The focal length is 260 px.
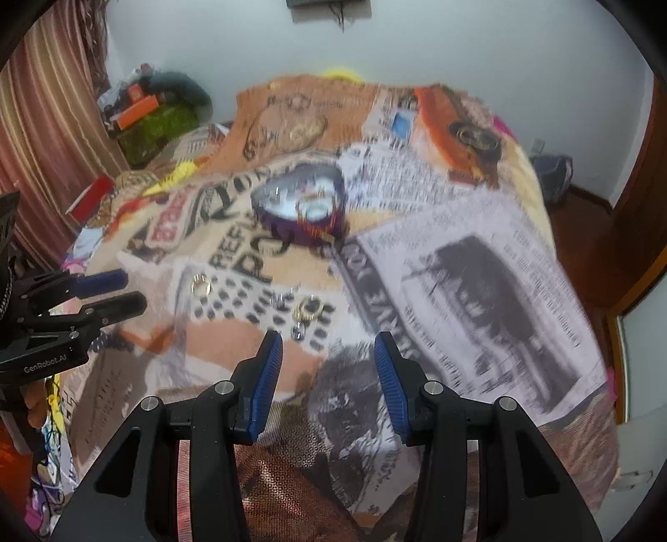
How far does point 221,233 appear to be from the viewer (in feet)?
0.824

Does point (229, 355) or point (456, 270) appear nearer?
point (229, 355)

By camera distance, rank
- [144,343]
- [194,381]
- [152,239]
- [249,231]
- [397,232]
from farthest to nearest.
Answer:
[152,239] → [249,231] → [397,232] → [144,343] → [194,381]

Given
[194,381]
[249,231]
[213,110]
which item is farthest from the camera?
[213,110]

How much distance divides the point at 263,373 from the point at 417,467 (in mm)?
104

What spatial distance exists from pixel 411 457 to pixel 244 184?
0.377 metres

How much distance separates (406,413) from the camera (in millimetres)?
67

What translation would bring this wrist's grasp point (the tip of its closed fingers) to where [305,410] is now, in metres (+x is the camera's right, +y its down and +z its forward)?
(-0.011, 0.035, -0.005)

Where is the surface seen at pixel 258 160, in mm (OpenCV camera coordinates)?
(-146, -255, 521)

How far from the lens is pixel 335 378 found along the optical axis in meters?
0.142

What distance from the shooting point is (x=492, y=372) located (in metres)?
0.128

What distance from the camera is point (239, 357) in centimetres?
16.0

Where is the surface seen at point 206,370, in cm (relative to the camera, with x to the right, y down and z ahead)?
(-7.9, 6.3, 15.2)

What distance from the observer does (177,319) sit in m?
0.186

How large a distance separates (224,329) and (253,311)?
0.087 feet

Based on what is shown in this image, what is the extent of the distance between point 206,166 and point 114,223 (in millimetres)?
293

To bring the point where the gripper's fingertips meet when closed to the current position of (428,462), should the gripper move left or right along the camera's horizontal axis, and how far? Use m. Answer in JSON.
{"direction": "right", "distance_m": 0.024}

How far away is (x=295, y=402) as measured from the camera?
0.133 m

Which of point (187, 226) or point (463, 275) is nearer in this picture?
point (463, 275)

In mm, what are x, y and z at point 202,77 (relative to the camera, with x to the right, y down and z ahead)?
(-788, -1280, 1153)

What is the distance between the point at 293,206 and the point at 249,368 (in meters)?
0.185

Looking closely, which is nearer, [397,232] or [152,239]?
[397,232]

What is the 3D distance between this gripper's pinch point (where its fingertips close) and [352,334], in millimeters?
48

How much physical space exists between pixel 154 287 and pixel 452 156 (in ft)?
1.885

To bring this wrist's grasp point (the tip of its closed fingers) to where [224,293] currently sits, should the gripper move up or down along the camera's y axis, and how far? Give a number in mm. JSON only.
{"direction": "up", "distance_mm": 22}

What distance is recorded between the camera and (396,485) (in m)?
0.104

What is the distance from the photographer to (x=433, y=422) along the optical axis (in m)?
0.062
